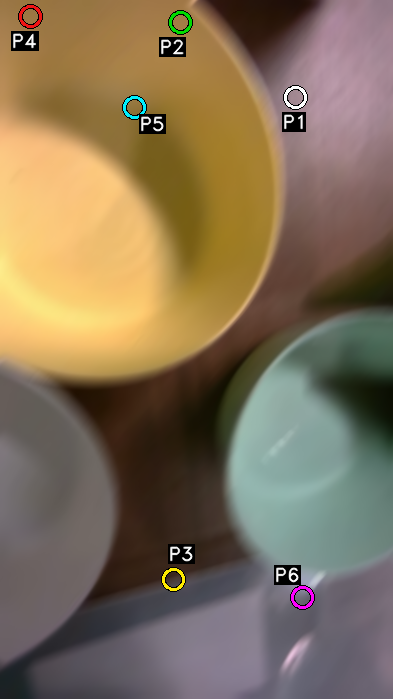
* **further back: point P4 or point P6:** Point P6.
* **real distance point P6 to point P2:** 28.3 cm.
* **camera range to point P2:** 10.7 cm.
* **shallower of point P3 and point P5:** Point P5.
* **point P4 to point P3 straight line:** 24.3 cm.
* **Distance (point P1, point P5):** 7.6 cm.
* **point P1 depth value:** 16.2 cm.
